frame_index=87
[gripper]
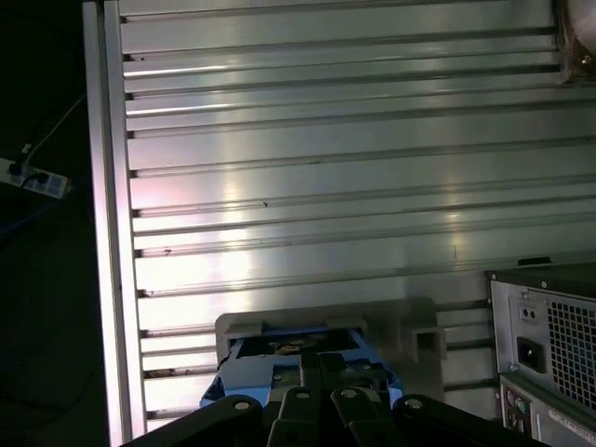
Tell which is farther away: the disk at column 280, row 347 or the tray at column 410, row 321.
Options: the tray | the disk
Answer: the tray
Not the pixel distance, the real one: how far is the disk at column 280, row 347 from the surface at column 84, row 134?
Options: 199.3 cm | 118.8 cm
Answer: 118.8 cm
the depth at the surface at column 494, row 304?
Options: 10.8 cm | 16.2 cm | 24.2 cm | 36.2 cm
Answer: 36.2 cm
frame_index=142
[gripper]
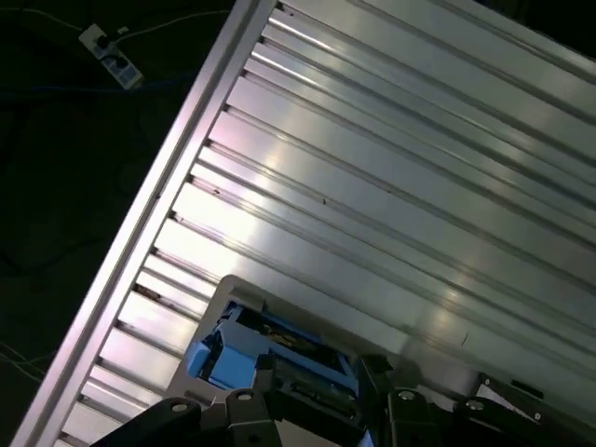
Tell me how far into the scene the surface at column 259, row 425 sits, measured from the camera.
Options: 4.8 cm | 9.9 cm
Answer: 9.9 cm
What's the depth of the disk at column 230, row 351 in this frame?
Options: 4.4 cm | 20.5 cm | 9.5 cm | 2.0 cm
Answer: 20.5 cm
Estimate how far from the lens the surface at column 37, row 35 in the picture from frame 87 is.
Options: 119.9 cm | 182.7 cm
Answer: 119.9 cm
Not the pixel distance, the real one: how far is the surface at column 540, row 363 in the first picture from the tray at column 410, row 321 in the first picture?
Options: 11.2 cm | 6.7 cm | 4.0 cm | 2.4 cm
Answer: 11.2 cm
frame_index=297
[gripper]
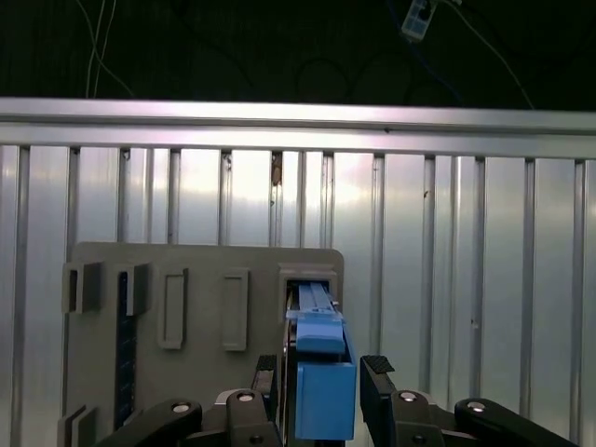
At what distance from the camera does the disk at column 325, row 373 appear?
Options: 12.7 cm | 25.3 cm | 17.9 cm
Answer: 12.7 cm
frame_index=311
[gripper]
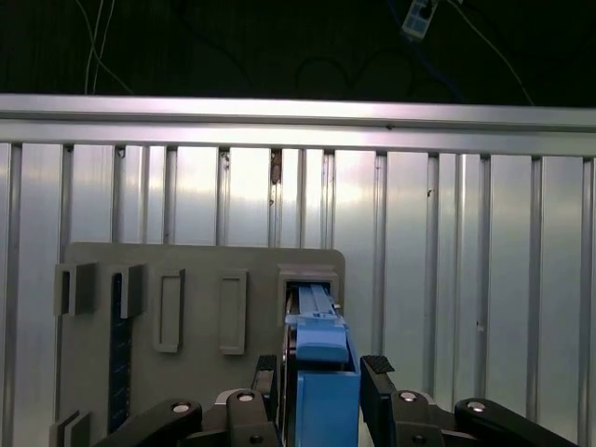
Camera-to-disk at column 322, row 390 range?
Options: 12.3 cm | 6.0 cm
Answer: 12.3 cm
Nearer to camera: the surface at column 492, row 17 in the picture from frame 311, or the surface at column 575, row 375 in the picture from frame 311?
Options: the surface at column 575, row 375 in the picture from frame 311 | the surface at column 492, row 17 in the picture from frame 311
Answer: the surface at column 575, row 375 in the picture from frame 311
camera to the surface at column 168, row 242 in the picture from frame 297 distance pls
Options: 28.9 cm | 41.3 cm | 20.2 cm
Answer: 28.9 cm
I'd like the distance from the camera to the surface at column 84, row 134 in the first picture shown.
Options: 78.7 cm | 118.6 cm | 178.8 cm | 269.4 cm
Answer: 118.6 cm
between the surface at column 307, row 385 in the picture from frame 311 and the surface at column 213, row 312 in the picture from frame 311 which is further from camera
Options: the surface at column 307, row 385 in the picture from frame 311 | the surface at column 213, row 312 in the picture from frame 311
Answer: the surface at column 213, row 312 in the picture from frame 311
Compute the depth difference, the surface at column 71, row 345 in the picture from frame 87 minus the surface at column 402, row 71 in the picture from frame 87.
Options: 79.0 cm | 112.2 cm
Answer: 79.0 cm
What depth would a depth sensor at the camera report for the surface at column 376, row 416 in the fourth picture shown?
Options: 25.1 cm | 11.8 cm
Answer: 11.8 cm
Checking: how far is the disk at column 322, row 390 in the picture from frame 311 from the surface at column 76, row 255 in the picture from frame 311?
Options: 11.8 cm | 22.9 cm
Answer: 22.9 cm
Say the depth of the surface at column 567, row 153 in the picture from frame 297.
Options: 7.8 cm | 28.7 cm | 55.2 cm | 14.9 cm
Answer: 28.7 cm
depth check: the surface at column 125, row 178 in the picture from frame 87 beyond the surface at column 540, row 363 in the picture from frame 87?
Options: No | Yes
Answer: Yes
